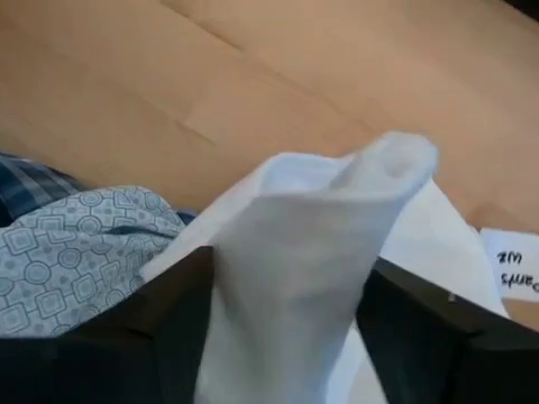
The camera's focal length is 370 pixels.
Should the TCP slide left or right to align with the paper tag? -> right
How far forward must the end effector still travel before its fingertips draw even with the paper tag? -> about 6.9 cm
